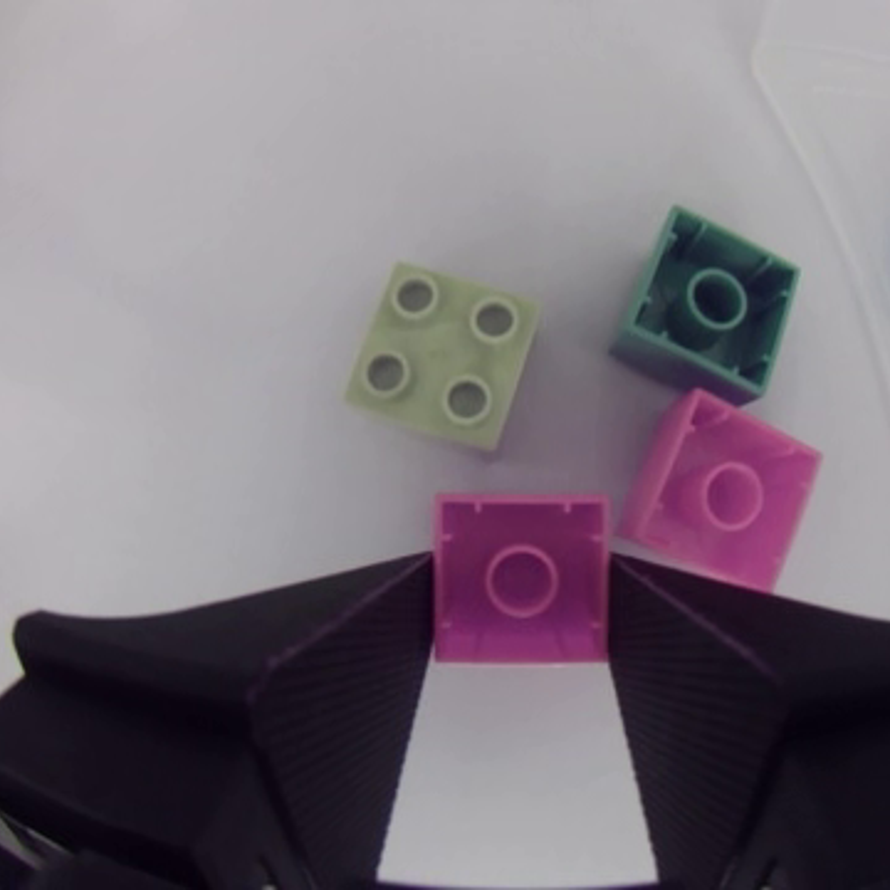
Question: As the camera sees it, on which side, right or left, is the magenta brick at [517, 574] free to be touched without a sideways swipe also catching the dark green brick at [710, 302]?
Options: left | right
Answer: left

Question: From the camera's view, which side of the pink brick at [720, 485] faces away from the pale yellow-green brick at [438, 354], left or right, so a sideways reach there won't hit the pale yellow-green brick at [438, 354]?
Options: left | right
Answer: right

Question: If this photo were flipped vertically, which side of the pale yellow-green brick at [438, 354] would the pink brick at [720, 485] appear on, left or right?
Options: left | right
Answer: right

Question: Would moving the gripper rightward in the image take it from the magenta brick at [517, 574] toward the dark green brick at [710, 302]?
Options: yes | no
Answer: yes

